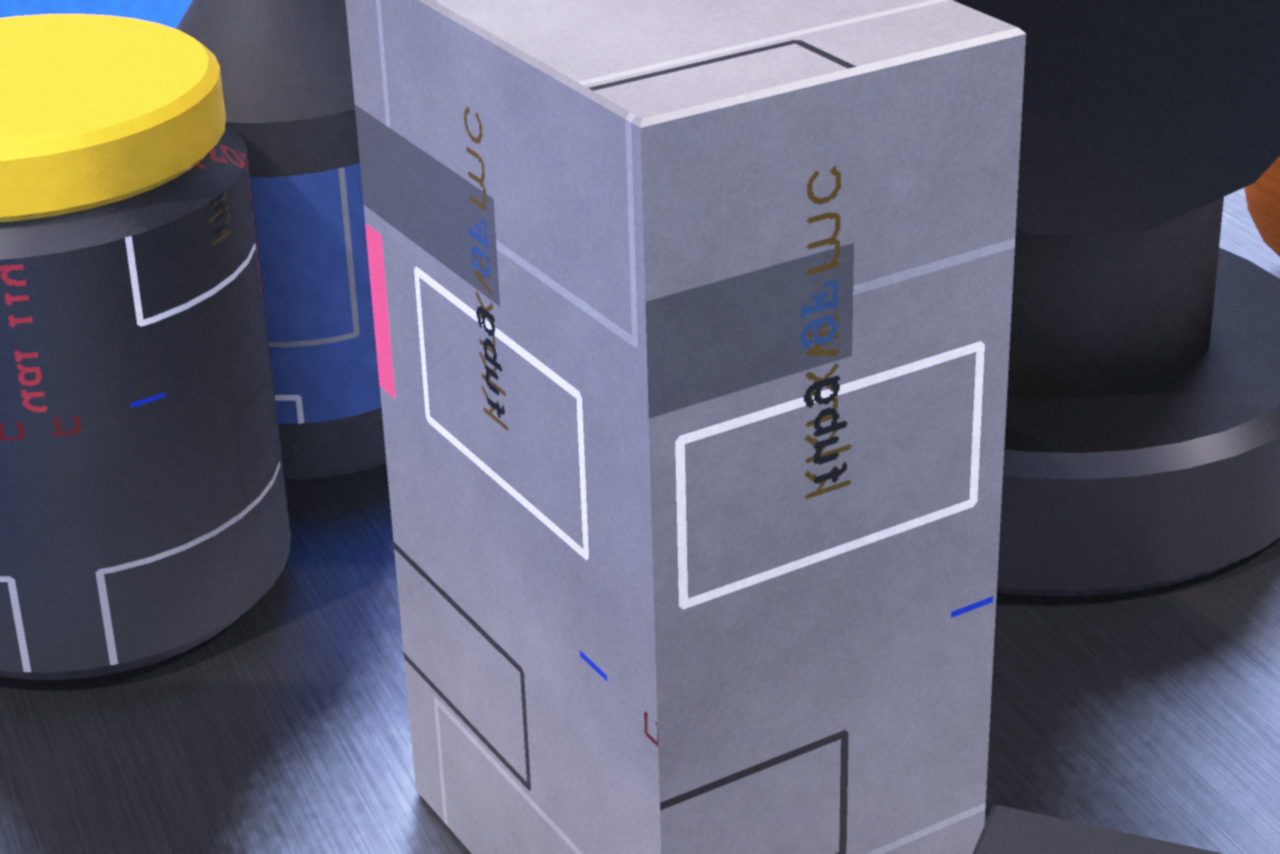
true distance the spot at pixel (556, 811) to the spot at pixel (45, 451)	13.3 cm
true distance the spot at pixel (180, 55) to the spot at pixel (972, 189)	19.9 cm
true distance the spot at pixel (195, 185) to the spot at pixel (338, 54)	7.7 cm
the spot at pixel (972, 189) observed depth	33.8 cm
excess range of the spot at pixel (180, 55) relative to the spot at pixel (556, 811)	8.2 cm
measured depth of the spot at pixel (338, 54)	52.4 cm
